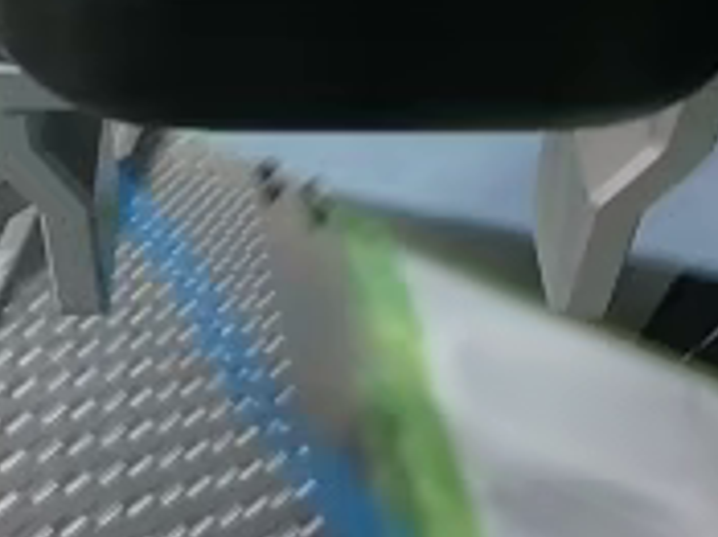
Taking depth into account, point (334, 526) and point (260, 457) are 0.035 meters apart.
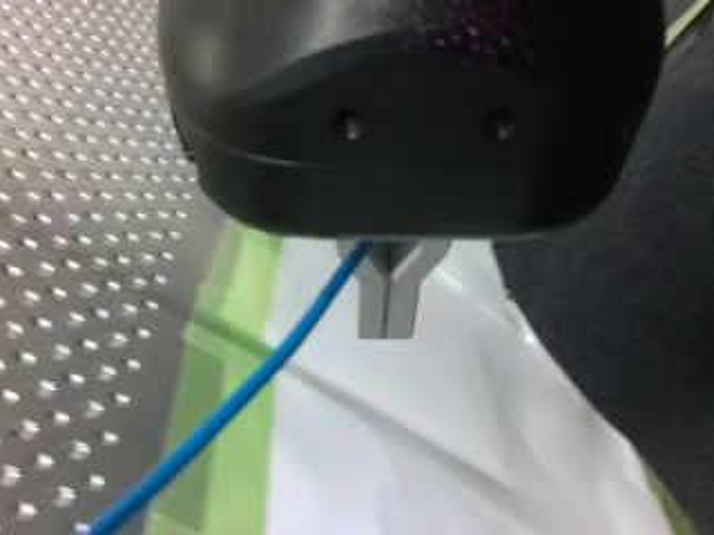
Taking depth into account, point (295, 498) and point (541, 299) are 0.448 meters apart.
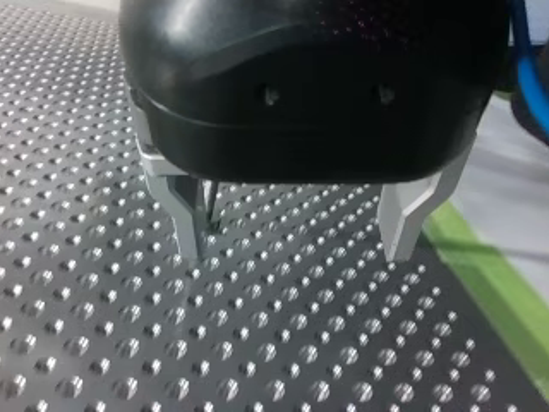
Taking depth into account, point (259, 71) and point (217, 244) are 0.220 meters apart.
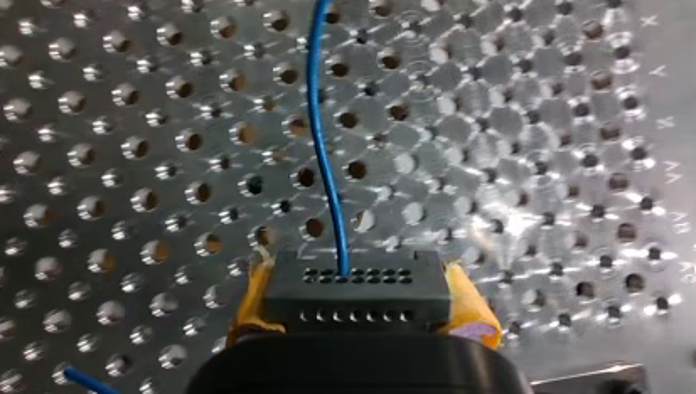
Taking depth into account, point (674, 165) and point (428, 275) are 0.140 meters apart.
